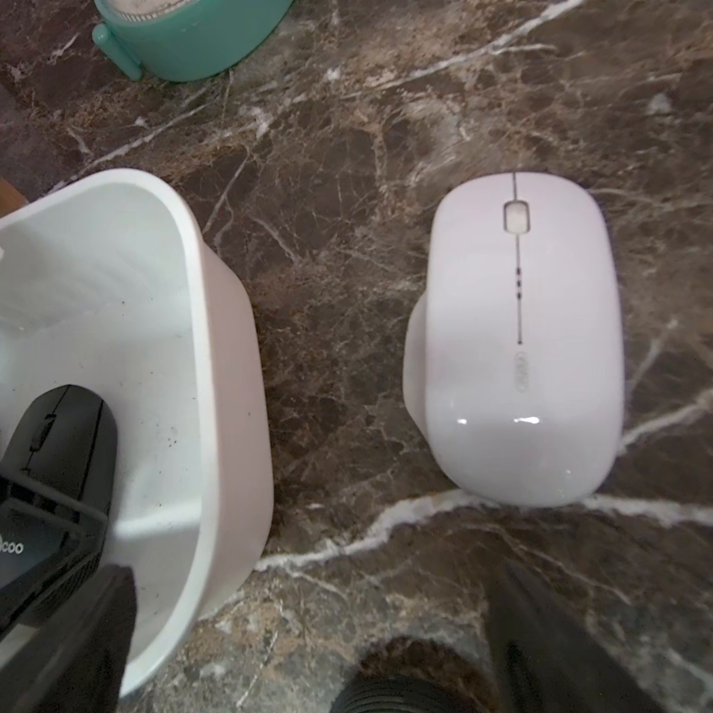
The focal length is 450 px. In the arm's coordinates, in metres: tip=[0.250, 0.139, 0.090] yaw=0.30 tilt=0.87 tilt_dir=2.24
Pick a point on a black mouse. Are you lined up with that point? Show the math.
Black mouse: pixel (67, 445)
Where the gripper would land, going straight down: (390, 553)
Error right in the image ≈ -0.143 m
Error up in the image ≈ 0.038 m
Image right, in the arm's axes = (cos(yaw), sin(yaw)) = (cos(0.30), sin(0.30)) = (0.955, 0.296)
Image up, in the arm's axes = (-sin(yaw), cos(yaw)) = (-0.296, 0.955)
Move = error right * image right + error up * image up = -0.143 * (0.955, 0.296) + 0.038 * (-0.296, 0.955) = (-0.148, -0.006) m
Target = tip + move = (0.250, 0.139) + (-0.148, -0.006) = (0.102, 0.133) m
Length of the move = sqrt((-0.148)^2 + (-0.006)^2) = 0.148 m
Lined up (within 0.02 m)? 0.148 >= 0.02, so no
